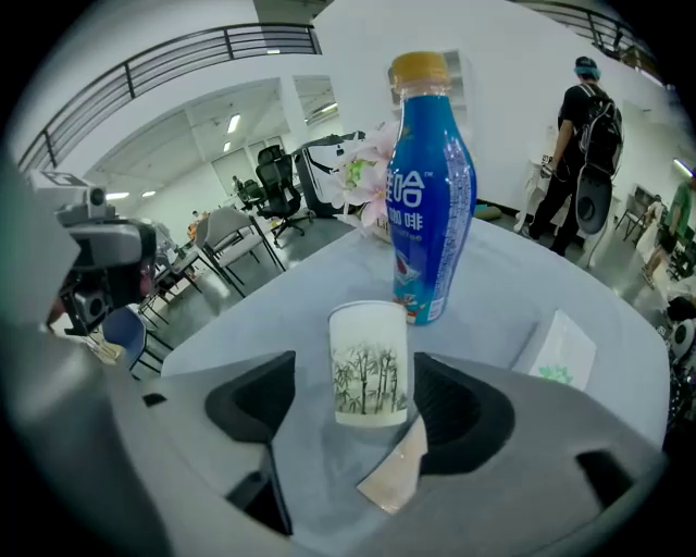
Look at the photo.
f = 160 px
Pixel column 367, row 318 — depth, in cm? roughly 12.9 centimetres
Pixel column 334, row 423 — depth, in cm? roughly 12.4 centimetres
The blue bottle located at column 430, row 184 — depth, in cm? roughly 8.5 centimetres
The white paper cup located at column 370, row 364 — depth, in cm? roughly 11.1 centimetres
Pixel column 296, row 408 — depth, in cm? roughly 14.0 centimetres
